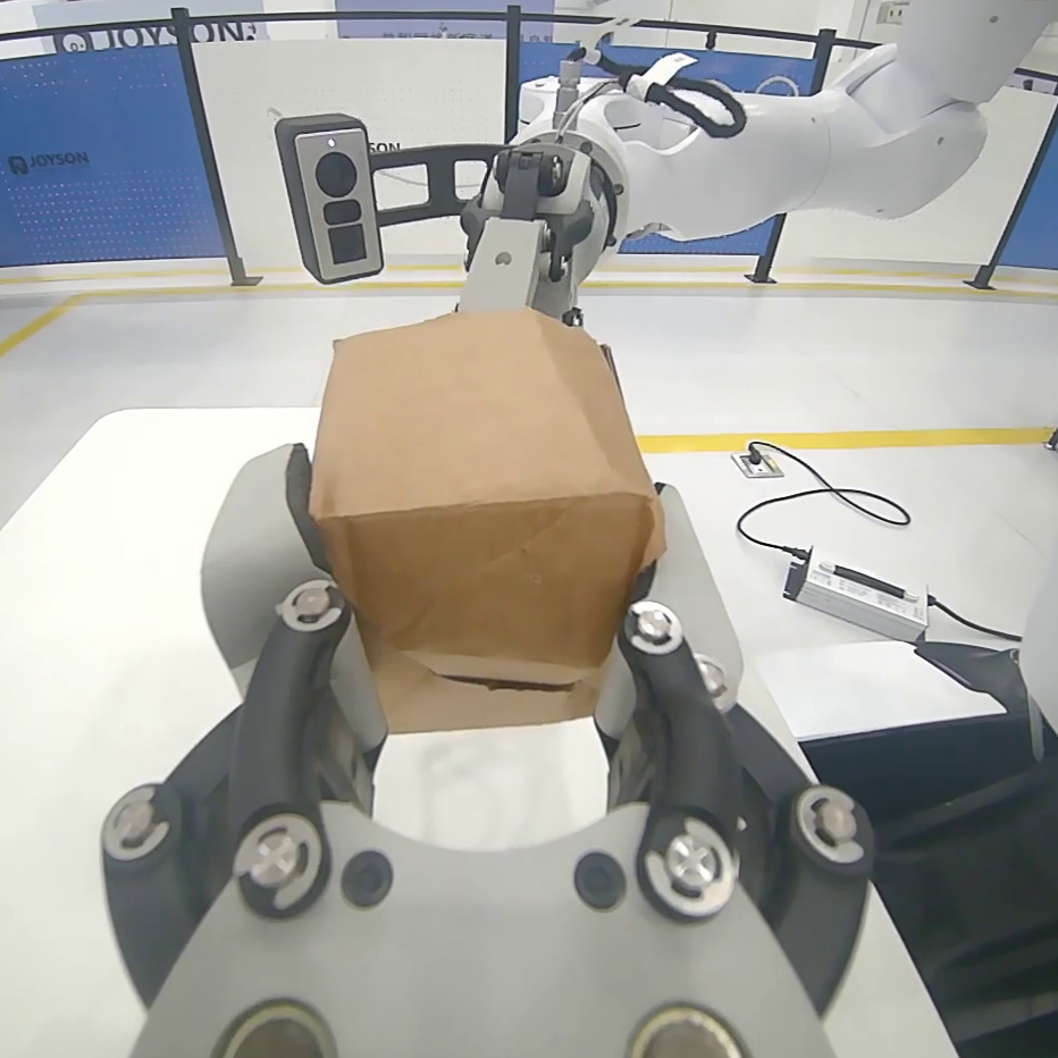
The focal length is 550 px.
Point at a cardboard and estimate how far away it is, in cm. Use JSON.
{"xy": [485, 505], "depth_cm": 9.9}
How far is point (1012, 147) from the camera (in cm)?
262.0
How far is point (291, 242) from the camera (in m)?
2.799
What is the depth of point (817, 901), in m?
0.062
